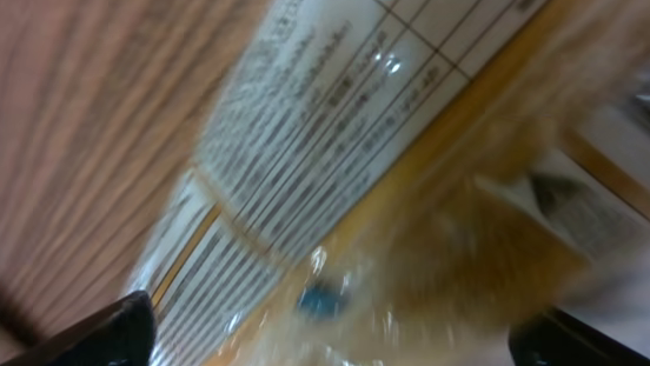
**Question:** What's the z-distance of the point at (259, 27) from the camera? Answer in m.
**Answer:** It's about 0.103 m away.

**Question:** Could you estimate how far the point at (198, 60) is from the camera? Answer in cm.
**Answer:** Estimated at 11.4 cm.

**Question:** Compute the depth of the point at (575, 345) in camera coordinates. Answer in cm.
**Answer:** Roughly 7.0 cm.

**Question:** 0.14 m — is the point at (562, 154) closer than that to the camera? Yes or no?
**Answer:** Yes.

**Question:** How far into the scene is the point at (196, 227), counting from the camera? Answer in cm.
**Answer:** Looks like 14.0 cm.

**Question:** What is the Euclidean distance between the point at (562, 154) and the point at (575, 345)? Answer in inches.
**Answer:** Best guess: 1.6 in.

